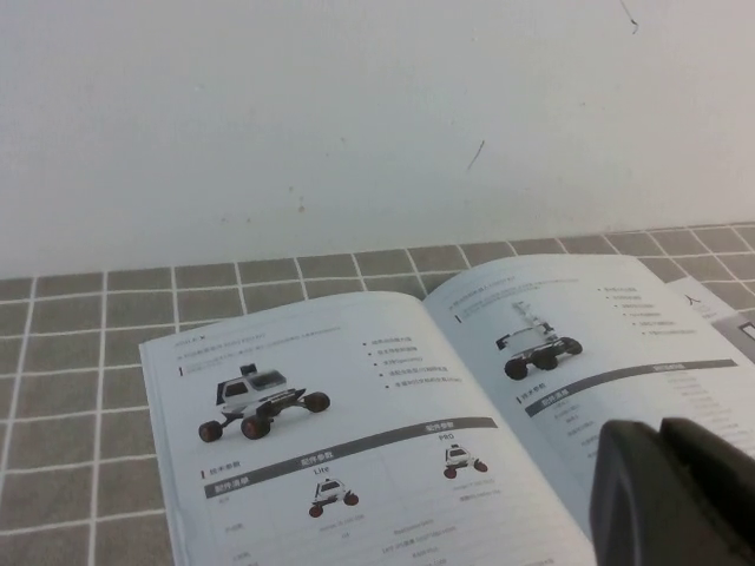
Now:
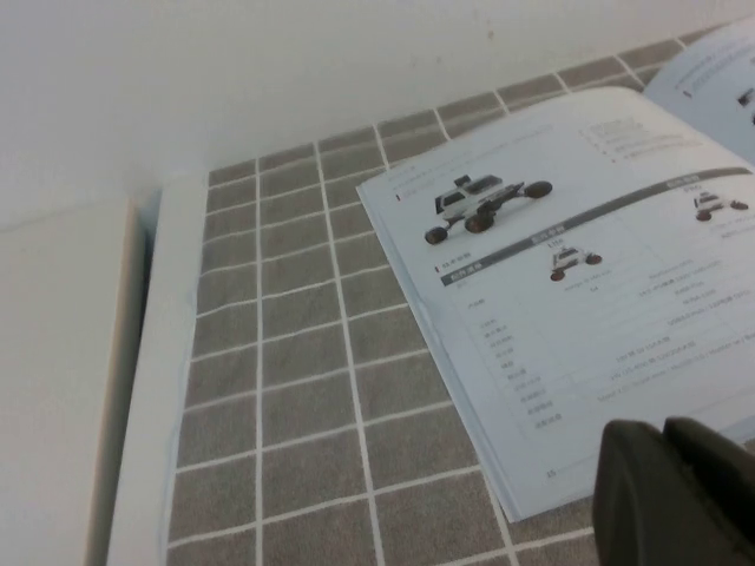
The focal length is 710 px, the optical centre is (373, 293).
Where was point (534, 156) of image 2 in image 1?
[321, 358]
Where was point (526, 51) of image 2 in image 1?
[334, 238]
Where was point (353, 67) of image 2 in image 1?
[164, 219]
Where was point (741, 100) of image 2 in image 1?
[499, 343]
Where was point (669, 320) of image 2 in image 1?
out of view
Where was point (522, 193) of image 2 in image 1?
[301, 402]
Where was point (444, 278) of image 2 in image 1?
[207, 488]
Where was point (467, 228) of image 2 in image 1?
[243, 430]
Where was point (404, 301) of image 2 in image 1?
[161, 506]
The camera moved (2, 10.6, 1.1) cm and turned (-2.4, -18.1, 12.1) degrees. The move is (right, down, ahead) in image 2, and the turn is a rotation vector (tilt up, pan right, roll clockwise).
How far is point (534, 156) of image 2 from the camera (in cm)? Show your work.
Match in image 1: (321, 358)
Lens distortion: small
With the camera's turn undone = (321, 358) rotated by (2.4, 18.1, -12.1) degrees = (559, 315)
Parallax in y = 315 - 156 = 159 px
Pixels from centre = 315 - 293 = 22 px
Depth = (focal length · move down - pixels from centre · move ahead) / parallax = (710 · 10.6 - 22 · 1.1) / 159 = (7526 - 24.2) / 159 = 7501.8 / 159 = 47.2 cm
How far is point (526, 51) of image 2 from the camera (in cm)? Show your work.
Match in image 1: (334, 238)
Lens distortion: small
With the camera's turn undone = (334, 238) rotated by (2.4, 18.1, -12.1) degrees = (547, 191)
Parallax in y = 191 - 51 = 140 px
Pixels from centre = 191 - 293 = -102 px
Depth = (focal length · move down - pixels from centre · move ahead) / parallax = (710 · 10.6 - (-102) · 1.1) / 140 = (7526 - (-112.2)) / 140 = 7638.2 / 140 = 54.6 cm
